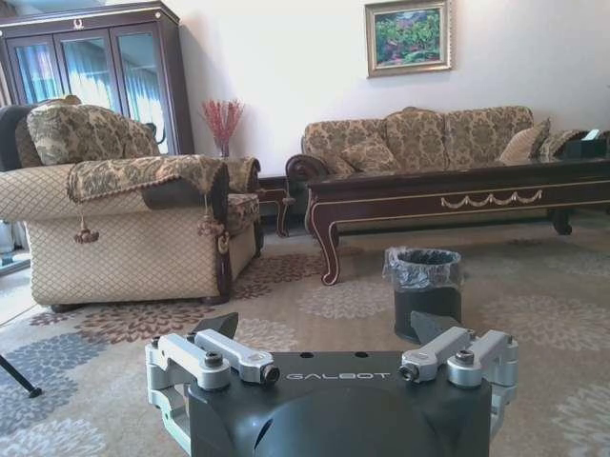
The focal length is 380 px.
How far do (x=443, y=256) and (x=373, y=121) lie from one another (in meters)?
2.410

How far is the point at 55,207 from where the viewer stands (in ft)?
4.955

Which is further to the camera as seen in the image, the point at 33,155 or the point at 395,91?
the point at 395,91

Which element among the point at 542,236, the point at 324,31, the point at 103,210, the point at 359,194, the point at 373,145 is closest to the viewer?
the point at 103,210

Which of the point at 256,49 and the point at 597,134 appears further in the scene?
the point at 256,49

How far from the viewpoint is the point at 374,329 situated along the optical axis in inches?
52.51

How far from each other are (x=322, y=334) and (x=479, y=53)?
11.118 feet

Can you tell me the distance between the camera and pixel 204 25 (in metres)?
3.600

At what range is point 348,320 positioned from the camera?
4.706 feet

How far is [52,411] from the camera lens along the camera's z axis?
0.997 m

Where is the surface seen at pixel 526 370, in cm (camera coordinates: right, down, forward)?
(59.2, 37.1, 100.5)

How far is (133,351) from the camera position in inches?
51.41

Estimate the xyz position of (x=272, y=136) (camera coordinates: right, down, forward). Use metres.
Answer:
(-0.348, -0.973, 3.777)

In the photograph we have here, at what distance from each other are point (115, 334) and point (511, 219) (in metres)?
2.695

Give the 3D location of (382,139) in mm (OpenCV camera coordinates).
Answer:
(688, -853, 3411)

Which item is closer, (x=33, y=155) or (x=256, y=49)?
(x=33, y=155)

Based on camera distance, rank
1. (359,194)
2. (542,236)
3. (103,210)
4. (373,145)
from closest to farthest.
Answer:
(103,210) < (359,194) < (542,236) < (373,145)

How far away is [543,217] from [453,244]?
3.074ft

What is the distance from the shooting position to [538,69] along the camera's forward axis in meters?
3.516

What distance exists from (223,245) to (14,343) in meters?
0.885

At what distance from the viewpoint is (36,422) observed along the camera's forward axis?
0.962m

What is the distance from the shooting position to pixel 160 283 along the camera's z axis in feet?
5.448

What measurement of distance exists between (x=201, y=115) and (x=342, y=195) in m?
2.563
